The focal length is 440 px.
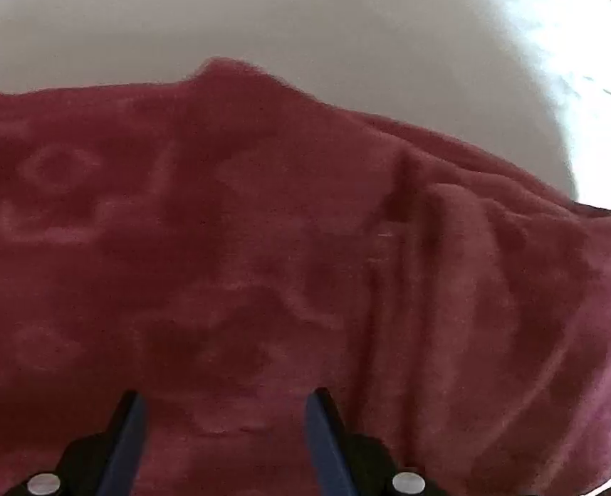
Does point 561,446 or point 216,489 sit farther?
point 561,446

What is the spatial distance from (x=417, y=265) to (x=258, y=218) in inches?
2.96

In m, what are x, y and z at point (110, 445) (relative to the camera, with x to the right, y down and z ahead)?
(-0.041, 0.042, 0.081)

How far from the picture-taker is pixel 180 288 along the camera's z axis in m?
0.164

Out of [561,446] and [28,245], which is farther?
[561,446]

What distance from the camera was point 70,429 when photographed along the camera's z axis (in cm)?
14.2

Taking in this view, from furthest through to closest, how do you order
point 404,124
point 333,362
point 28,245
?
point 404,124, point 333,362, point 28,245

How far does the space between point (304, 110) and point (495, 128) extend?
217 mm

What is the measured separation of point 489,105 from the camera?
330mm

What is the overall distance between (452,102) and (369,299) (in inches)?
7.74

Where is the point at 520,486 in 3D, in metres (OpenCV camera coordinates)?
(0.123, 0.123, 0.196)

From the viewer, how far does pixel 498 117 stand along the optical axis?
0.331 metres

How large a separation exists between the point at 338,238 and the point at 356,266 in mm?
15

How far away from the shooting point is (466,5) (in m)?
0.357

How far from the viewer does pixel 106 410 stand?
5.89 inches

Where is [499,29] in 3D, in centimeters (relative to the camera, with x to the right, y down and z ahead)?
(20.0, -21.6, 37.2)

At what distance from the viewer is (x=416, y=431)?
18.9 centimetres

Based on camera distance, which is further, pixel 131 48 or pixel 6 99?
pixel 131 48

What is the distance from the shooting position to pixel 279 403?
0.572 ft

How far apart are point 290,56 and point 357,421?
21.6 cm

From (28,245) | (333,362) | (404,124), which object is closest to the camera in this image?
(28,245)

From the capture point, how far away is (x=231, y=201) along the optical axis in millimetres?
171
